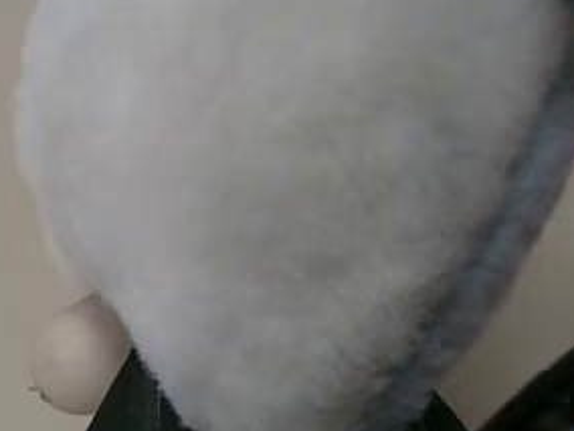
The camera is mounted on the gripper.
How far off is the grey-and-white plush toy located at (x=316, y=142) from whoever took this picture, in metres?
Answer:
0.059
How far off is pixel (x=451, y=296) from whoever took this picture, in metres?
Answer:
0.061
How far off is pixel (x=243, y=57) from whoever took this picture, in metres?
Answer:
0.062
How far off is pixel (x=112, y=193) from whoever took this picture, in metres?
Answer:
0.067
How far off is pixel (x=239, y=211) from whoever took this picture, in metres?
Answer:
0.061
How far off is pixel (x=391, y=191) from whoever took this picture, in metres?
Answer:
0.058
